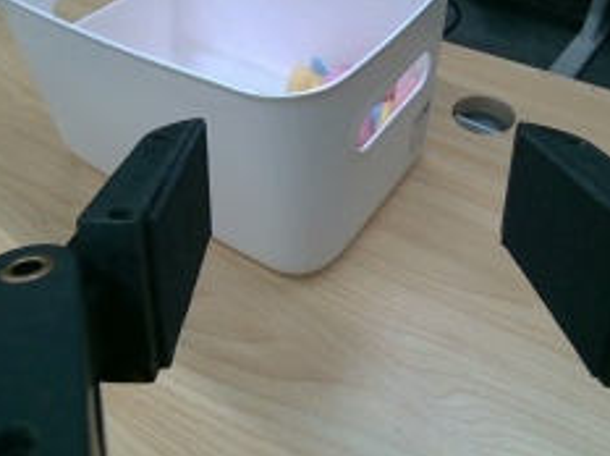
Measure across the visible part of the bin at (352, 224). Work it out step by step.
Real size ≈ 26.4 cm
Edge pixels: (11, 30), (424, 124)
Apparent size = sqrt((424 - 11)^2 + (124 - 30)^2) = 424 px
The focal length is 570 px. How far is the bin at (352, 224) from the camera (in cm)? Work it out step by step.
Distance = focal length * real size / apparent size = 570 * 26.4 / 424 = 35.5 cm
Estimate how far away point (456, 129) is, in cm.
44.6
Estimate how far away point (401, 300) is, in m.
0.334
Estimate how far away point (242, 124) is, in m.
0.262
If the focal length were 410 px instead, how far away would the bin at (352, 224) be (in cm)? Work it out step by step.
Distance = focal length * real size / apparent size = 410 * 26.4 / 424 = 25.5 cm
